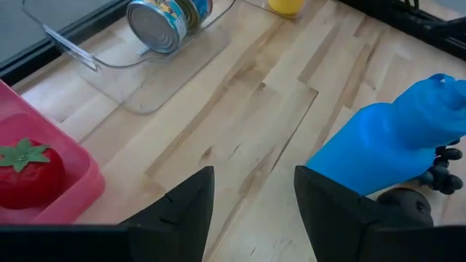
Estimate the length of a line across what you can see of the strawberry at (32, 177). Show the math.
Real span ≈ 6.6 cm
Endpoints: (32, 140), (32, 206)
Span in the image = 206 - 140 = 66 px
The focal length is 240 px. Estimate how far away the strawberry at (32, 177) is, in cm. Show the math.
Distance = focal length × real span / span in the image = 240 × 6.6 / 66 = 24.0 cm
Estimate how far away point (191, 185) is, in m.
0.082
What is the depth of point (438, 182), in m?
0.303
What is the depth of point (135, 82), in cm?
35.3
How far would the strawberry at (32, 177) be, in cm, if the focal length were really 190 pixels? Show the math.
Distance = focal length × real span / span in the image = 190 × 6.6 / 66 = 19.0 cm
